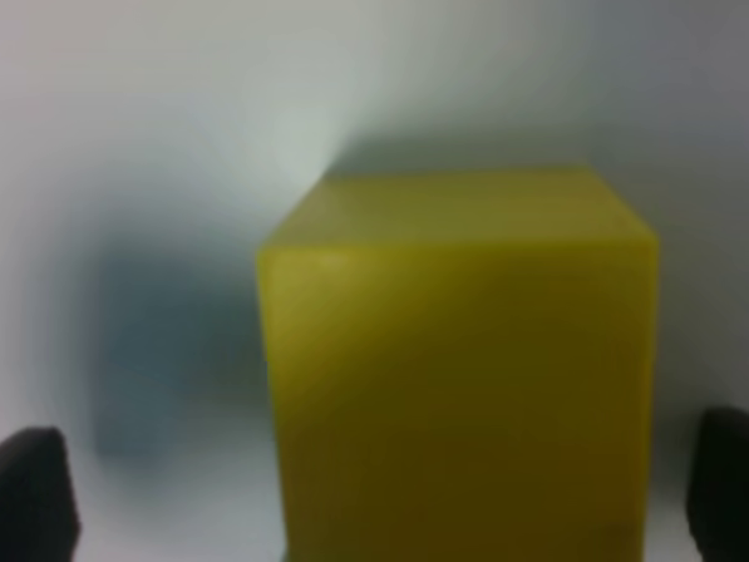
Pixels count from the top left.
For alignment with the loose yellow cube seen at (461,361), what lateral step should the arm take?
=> right by 1.0 centimeters
